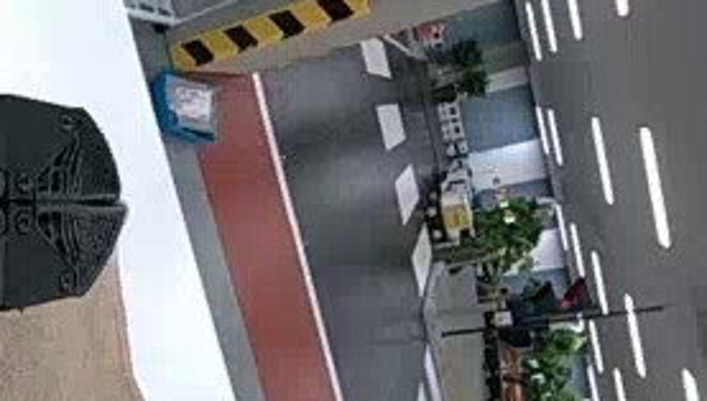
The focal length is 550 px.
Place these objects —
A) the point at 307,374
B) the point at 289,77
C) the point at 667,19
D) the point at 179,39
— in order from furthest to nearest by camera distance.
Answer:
the point at 667,19, the point at 289,77, the point at 307,374, the point at 179,39

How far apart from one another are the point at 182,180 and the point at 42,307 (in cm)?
180.2

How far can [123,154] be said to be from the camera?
44.4 cm

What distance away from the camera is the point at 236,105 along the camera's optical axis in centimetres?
268.6

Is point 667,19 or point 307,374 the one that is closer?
point 307,374

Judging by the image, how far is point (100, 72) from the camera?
1.424ft

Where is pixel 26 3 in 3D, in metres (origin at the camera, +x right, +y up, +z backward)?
(-0.234, 0.141, -0.375)

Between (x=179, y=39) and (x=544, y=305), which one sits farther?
(x=544, y=305)

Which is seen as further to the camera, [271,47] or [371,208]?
[371,208]

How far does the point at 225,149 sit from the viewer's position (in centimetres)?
247.3

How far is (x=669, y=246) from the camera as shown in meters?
5.994

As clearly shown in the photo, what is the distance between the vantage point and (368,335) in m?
4.206

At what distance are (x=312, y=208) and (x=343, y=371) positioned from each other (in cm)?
104.6

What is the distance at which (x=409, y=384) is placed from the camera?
5251mm

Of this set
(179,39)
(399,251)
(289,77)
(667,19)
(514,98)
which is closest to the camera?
(179,39)

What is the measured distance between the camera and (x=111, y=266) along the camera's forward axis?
38.7 centimetres

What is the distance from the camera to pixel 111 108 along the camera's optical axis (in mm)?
439

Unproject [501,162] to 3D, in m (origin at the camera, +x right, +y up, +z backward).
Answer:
(3.213, 0.839, -12.446)

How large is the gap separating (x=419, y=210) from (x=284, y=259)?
563.8 cm

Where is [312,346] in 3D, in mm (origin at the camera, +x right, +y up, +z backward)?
(-231, -805, -3046)

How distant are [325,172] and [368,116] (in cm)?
214.5

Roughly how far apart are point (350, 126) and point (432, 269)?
3691 mm

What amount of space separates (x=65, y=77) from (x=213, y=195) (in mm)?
1914
